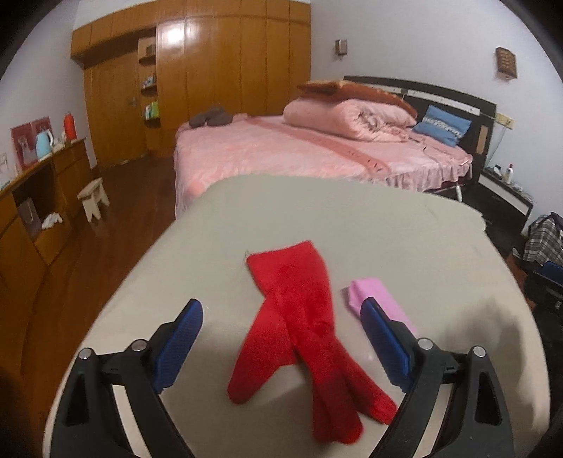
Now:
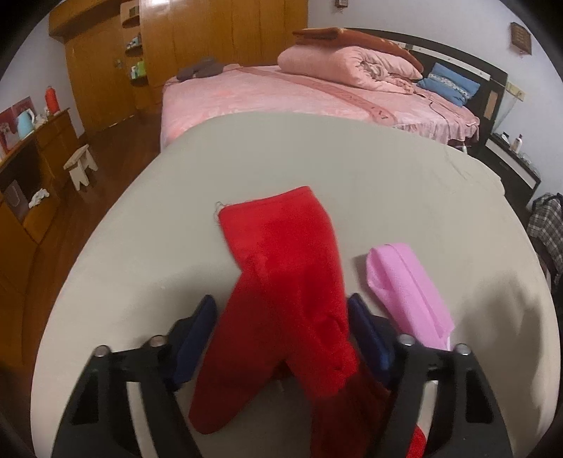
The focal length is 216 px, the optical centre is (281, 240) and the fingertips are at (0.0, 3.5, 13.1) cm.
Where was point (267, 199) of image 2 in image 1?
[280, 250]
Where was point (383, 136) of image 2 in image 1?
[371, 193]
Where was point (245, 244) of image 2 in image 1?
[267, 279]
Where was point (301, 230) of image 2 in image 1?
[304, 271]
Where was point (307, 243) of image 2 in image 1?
[309, 279]
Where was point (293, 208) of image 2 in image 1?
[298, 256]
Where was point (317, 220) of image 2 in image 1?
[314, 264]
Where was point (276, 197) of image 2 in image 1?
[287, 249]
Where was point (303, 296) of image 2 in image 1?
[306, 312]
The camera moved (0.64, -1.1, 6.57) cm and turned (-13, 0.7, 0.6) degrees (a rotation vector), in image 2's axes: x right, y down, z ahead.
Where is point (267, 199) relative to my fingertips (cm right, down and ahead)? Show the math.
Match in image 1: (280, 250)
Lens distortion: small
Without the rotation = (280, 250) rotated by (13, -0.7, -0.6) degrees = (277, 201)
Shift in x = 277 - 267 = 10 px
Pixels from centre = 277 - 281 = -4 px
Depth = (focal length * move right - pixels from centre * move ahead) / shift = (216 * 0.64 - (-4) * 6.57) / 10 = (138.24 - (-26.28)) / 10 = 164.52 / 10 = 16.5 cm
Right of the camera = (x - centre x) * depth / focal length = (267 - 281) * 16.5 / 216 = -1.1 cm
Down from the camera = (y - centre y) * depth / focal length = (199 - 240) * 16.5 / 216 = -3.1 cm
Offset = (right, down, depth) - fingertips = (-1.1, -3.1, 16.5) - (0.0, 3.5, 13.1) = (-1.1, -6.6, 3.4) cm
Is that point where the fingertips would close? no
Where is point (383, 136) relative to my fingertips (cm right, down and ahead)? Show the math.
Match in image 1: (371, 193)
Lens distortion: too large to triangulate
Depth ≈ 25.9 cm
Right of the camera ≈ 14.6 cm
Down from the camera ≈ -14.9 cm
Offset = (right, down, depth) - fingertips = (14.6, -14.9, 25.9) - (0.0, 3.5, 13.1) = (14.6, -18.4, 12.8) cm
Is that point where the fingertips would close? no
